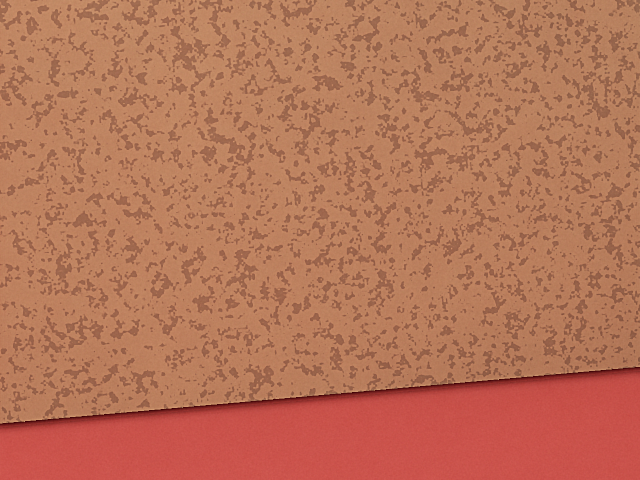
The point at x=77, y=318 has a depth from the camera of 28 centimetres.
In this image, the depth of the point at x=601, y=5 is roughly 28 centimetres.
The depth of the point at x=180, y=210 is 28 centimetres.
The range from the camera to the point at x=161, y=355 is 28 centimetres.
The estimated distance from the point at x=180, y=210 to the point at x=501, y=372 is 7 centimetres.
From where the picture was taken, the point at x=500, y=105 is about 28 centimetres away.
